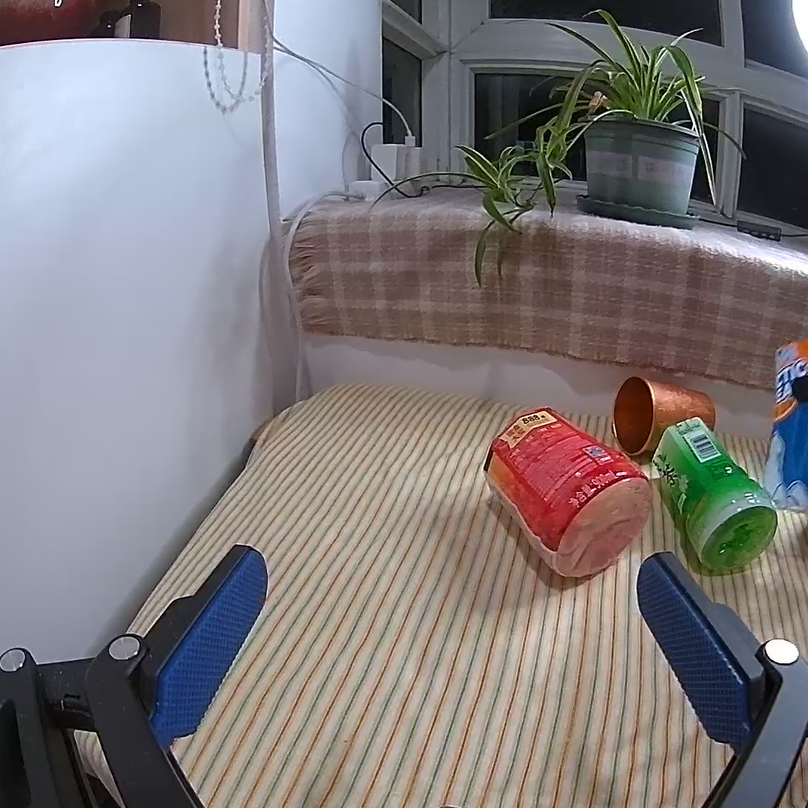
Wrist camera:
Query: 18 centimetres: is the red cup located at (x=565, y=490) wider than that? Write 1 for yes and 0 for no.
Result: 0
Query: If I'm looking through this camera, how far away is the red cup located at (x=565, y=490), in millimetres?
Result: 261 millimetres
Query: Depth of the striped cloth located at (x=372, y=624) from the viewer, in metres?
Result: 0.262 metres
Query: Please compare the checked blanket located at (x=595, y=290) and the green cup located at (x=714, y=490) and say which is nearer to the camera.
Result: The green cup
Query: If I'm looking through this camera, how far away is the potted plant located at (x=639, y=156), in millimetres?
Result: 401 millimetres
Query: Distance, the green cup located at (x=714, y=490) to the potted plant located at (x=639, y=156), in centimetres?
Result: 35.9 centimetres
